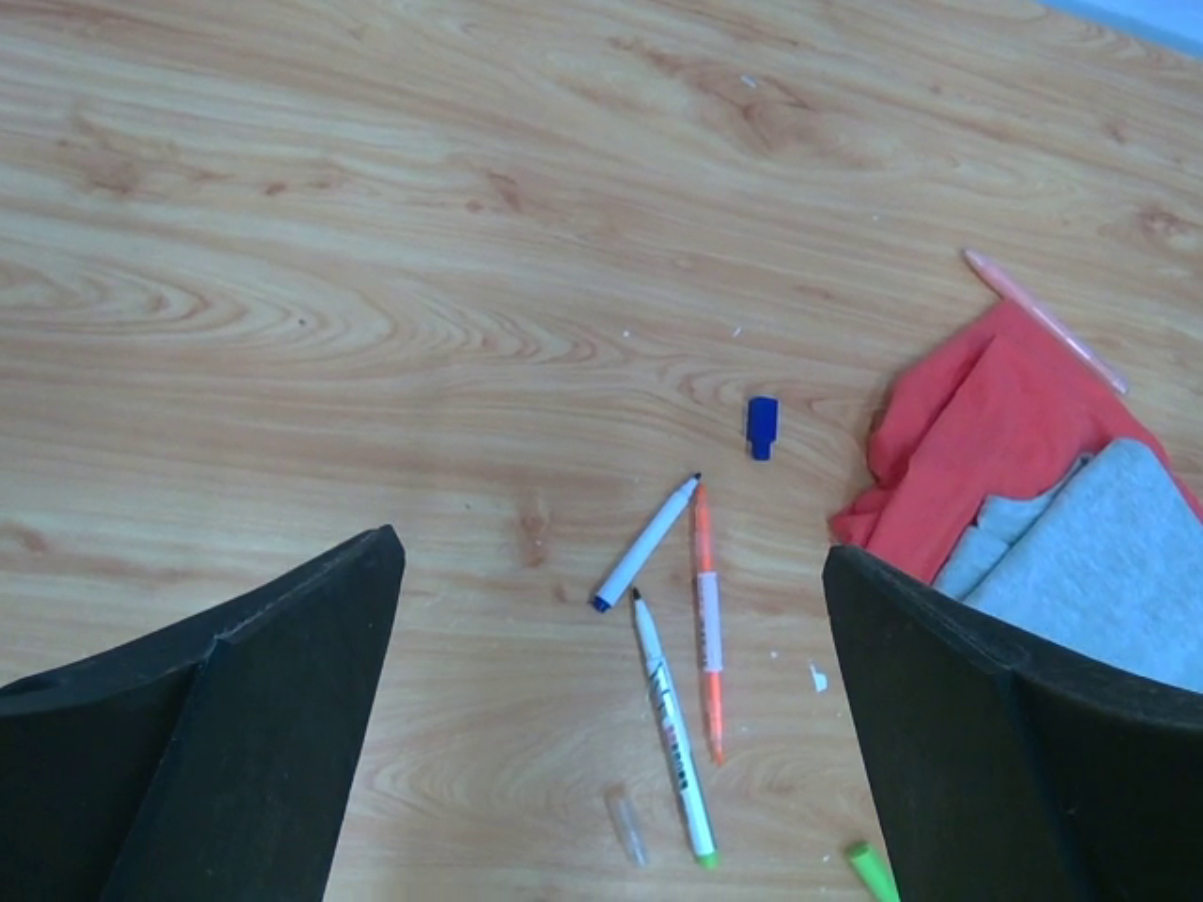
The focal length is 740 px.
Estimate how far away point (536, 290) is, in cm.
38.1
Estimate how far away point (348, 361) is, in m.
0.350
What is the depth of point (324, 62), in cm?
37.5
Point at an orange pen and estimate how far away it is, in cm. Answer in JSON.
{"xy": [707, 581], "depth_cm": 36.8}
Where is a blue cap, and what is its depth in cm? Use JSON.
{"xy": [762, 408], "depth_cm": 39.1}
